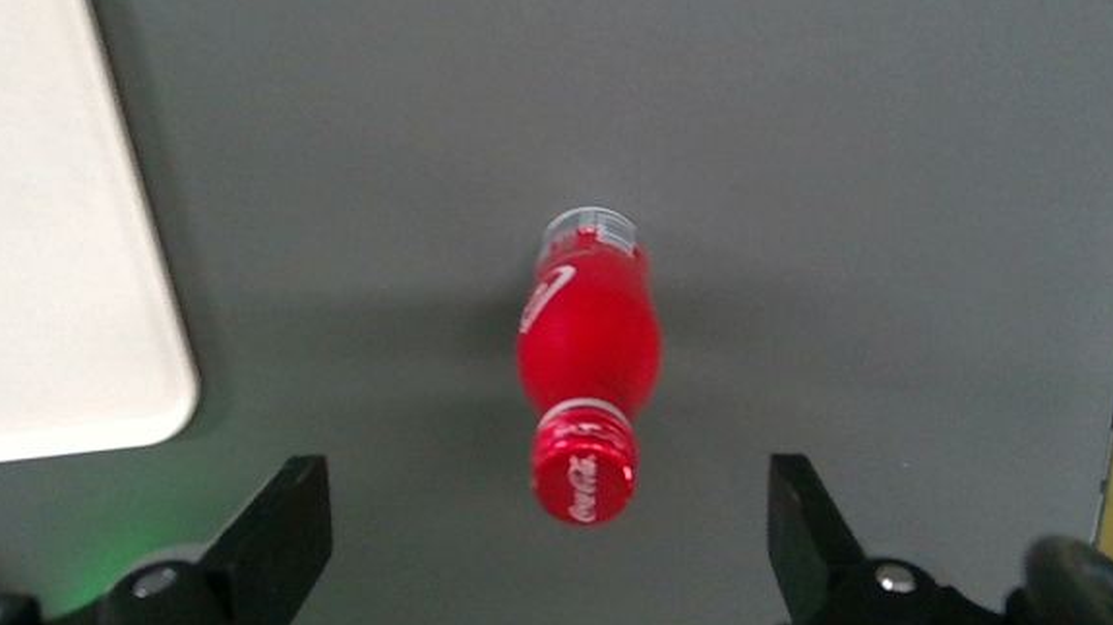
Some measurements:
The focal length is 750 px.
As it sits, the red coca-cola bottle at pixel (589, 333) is 0.19 m tall.
